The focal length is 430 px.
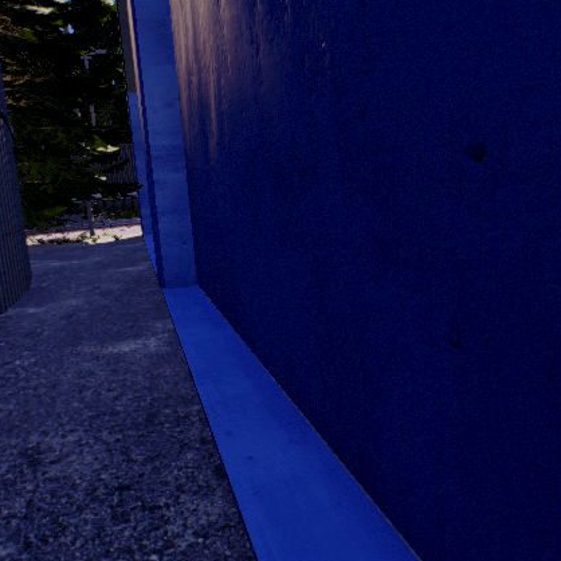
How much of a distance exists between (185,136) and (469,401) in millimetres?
4986

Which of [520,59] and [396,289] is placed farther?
[396,289]

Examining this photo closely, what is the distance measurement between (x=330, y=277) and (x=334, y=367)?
405 mm

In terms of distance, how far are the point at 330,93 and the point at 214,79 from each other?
2174mm

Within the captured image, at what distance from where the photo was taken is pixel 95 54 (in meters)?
22.7

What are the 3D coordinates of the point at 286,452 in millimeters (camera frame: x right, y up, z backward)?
(17, -812, -2132)

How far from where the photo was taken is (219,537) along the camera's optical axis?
170 centimetres

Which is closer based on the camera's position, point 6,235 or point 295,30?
point 295,30

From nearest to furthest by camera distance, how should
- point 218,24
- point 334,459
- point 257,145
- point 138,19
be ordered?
point 334,459
point 257,145
point 218,24
point 138,19

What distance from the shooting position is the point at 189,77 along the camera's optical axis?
4497 mm

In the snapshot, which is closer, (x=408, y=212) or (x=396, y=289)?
(x=408, y=212)

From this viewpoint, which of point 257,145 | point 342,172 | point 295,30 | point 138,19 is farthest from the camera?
point 138,19

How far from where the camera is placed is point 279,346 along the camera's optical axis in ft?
8.81

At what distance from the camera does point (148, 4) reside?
516cm

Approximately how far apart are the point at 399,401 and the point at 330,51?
1.27m

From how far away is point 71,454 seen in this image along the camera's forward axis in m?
2.25

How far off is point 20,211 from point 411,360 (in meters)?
7.85

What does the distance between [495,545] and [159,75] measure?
5.79m

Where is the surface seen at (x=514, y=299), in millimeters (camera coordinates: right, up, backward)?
(504, -36, -994)

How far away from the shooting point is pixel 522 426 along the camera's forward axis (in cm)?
104

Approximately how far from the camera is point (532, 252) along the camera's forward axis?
93 cm

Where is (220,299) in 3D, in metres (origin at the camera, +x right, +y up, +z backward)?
(-0.63, -0.18, -4.41)

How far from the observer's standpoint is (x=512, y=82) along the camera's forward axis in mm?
902
